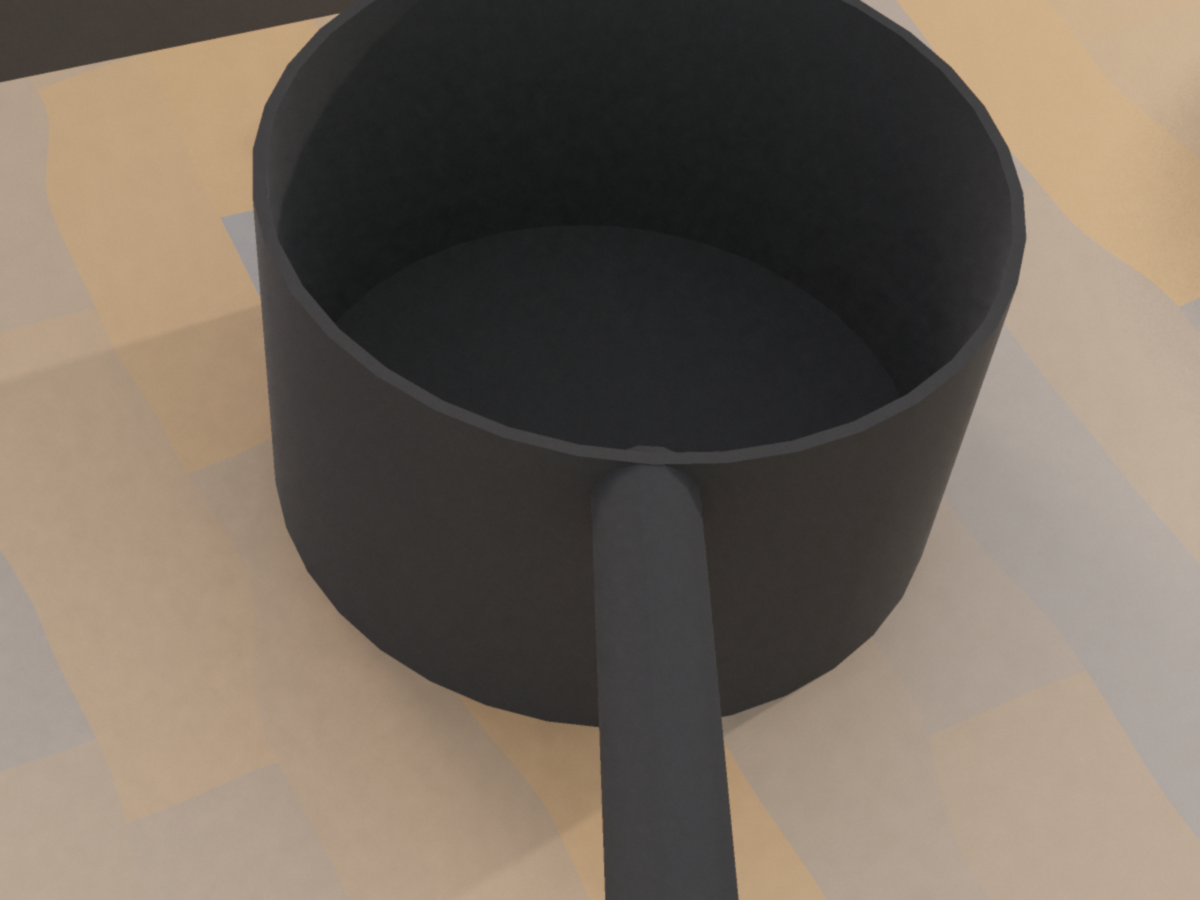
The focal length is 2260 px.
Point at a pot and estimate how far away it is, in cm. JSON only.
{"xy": [626, 312], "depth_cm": 59.5}
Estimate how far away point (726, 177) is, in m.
0.596
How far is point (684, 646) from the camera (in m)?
0.401
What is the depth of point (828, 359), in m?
0.590
